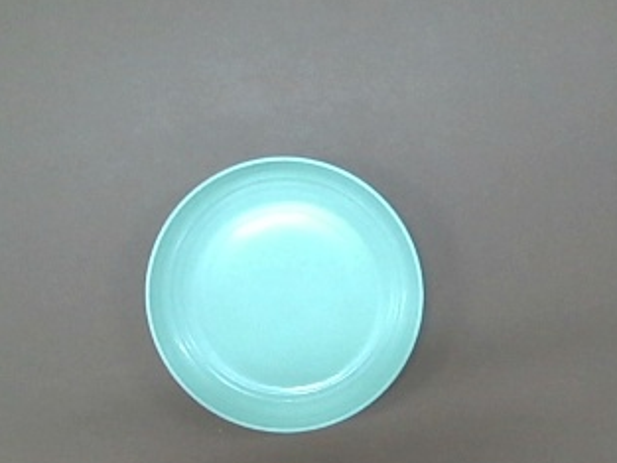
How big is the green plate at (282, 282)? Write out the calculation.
True size ≈ 19.6 cm
Edges: (146, 295), (422, 295)
Apparent size = 422 - 146 = 276 px
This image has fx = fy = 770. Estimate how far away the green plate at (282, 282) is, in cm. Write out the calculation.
Distance from the camera = focal length * true size / apparent size = 770 * 19.6 / 276 = 54.7 cm
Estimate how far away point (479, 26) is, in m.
0.54
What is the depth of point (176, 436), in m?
0.58
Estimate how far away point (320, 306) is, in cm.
56.0
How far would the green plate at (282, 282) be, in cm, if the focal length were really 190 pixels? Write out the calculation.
Distance from the camera = focal length * true size / apparent size = 190 * 19.6 / 276 = 13.5 cm
